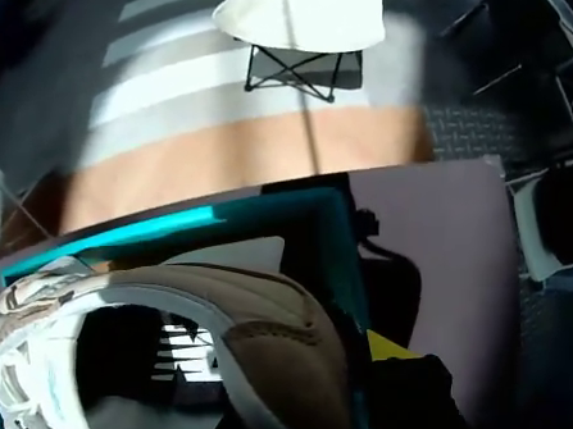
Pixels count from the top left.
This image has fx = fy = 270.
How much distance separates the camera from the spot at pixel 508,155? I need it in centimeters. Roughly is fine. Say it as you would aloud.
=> one hundred seventeen centimetres
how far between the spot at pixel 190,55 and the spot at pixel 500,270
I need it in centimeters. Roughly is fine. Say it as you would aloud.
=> one hundred fifty-three centimetres
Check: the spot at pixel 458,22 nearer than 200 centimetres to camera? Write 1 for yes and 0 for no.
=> 1
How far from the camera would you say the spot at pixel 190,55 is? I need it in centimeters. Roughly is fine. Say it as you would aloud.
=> one hundred nineteen centimetres
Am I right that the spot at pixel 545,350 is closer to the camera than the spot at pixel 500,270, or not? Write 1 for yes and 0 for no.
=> 0
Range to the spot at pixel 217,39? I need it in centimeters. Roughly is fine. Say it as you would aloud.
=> one hundred twenty centimetres
